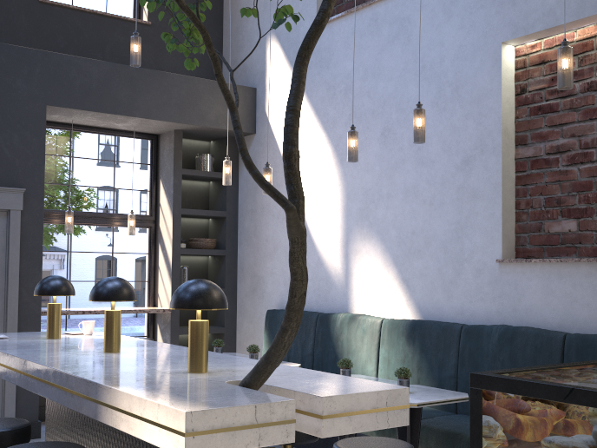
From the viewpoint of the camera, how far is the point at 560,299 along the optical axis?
5123mm

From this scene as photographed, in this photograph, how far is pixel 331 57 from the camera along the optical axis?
7.33 metres

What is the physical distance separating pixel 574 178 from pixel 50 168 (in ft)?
16.7

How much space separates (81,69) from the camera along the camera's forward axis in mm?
7270

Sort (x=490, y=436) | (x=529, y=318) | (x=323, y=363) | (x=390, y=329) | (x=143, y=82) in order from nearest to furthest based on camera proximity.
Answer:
(x=490, y=436)
(x=529, y=318)
(x=390, y=329)
(x=323, y=363)
(x=143, y=82)

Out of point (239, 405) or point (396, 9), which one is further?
point (396, 9)

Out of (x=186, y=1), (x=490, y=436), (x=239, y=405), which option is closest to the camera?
(x=490, y=436)

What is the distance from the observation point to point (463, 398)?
469 cm

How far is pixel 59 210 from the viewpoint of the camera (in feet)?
25.7

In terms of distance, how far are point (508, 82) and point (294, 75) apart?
315 cm

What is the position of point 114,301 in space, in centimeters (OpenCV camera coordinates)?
(-99, 42, 416)

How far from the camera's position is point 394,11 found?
21.7 feet

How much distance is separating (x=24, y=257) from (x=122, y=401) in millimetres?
4391

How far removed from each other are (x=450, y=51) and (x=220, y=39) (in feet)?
12.2

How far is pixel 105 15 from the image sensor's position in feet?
27.0

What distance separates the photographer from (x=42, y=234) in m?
6.98

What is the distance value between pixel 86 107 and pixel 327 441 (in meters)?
3.78

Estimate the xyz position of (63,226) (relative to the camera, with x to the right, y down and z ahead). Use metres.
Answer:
(-2.39, 0.02, 7.87)

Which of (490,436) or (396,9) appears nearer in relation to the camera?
(490,436)

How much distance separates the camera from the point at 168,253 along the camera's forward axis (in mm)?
8169

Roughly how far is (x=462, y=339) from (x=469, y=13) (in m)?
2.48

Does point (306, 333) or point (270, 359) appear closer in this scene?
point (270, 359)

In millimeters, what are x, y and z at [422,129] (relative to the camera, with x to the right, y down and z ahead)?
(790, -600, 4913)
